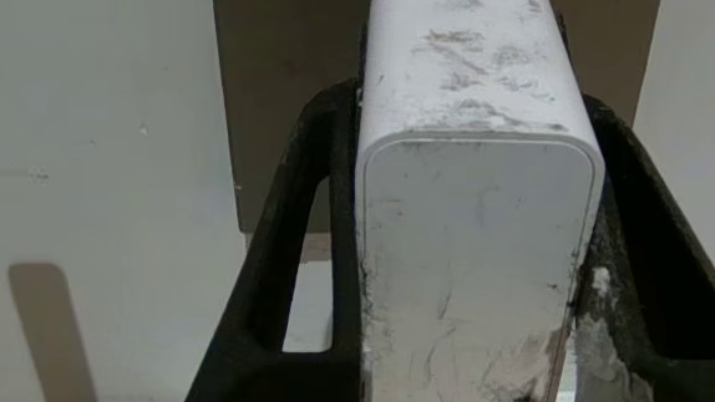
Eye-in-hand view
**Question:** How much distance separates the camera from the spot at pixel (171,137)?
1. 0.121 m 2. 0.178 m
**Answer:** 2

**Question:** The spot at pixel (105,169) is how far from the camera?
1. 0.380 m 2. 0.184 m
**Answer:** 2

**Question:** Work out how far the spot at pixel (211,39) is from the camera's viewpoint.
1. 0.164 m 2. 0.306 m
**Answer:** 1

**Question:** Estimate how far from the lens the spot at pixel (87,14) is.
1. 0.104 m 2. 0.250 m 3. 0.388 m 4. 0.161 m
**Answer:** 4

